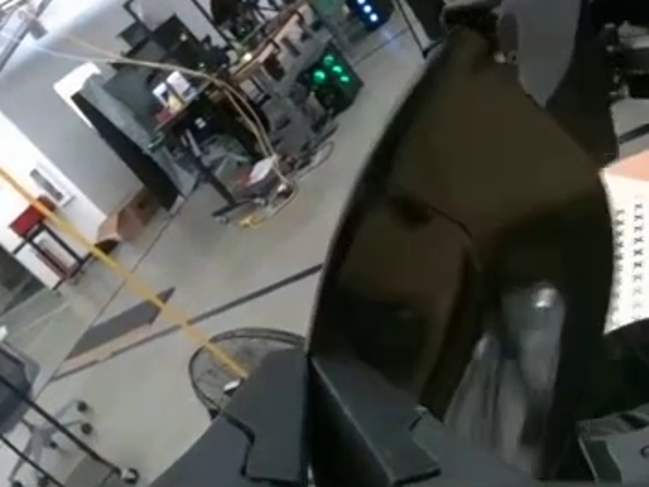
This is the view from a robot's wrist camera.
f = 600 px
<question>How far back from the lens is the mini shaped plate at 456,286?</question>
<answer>12.1 cm</answer>
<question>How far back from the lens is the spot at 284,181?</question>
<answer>439.3 cm</answer>
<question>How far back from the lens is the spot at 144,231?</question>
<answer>554.7 cm</answer>
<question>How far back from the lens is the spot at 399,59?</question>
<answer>489.8 cm</answer>
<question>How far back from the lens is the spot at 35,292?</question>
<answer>502.9 cm</answer>
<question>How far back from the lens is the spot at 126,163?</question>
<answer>514.7 cm</answer>
